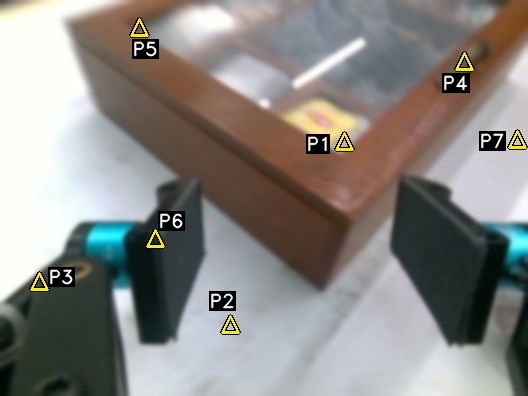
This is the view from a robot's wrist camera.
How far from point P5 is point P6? approximately 18.7 cm
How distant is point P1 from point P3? approximately 12.7 cm
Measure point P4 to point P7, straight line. approximately 9.6 cm
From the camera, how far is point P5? approximately 21.1 cm
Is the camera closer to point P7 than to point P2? no
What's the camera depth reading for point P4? approximately 18.7 cm
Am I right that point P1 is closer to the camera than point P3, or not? no
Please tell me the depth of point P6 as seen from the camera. approximately 6.9 cm
